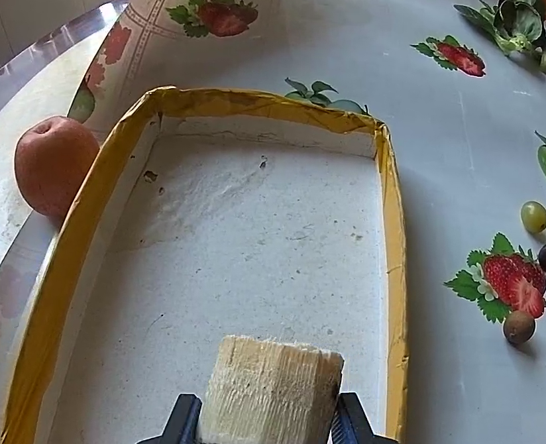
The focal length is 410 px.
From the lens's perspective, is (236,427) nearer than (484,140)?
Yes

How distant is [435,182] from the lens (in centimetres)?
31.6

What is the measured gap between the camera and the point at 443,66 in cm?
38.4

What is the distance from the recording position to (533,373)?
21.8 cm

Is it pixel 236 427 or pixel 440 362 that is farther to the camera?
pixel 440 362

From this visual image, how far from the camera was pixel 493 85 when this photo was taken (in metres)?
0.385

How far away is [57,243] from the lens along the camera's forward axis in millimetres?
207

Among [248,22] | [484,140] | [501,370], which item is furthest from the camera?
[248,22]

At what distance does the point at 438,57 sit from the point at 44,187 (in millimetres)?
391

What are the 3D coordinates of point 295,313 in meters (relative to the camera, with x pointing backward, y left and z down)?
(-0.239, -0.013, 0.054)

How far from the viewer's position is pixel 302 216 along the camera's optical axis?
0.285m

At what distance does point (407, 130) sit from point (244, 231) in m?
0.176

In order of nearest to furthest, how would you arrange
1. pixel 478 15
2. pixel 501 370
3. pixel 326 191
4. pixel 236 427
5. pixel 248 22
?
pixel 236 427
pixel 501 370
pixel 326 191
pixel 248 22
pixel 478 15

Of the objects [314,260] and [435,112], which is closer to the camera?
[314,260]

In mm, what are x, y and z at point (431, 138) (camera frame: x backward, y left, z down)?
(-340, -139, -78)

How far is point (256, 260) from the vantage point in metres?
0.262

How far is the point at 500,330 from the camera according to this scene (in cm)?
23.9

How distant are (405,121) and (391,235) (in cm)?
14.8

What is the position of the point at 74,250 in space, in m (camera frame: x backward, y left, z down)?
(-0.222, 0.117, 0.013)

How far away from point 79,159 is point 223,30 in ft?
0.704

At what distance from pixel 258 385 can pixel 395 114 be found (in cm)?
31.0

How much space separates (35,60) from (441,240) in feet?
1.985

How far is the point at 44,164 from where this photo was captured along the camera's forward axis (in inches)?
9.81
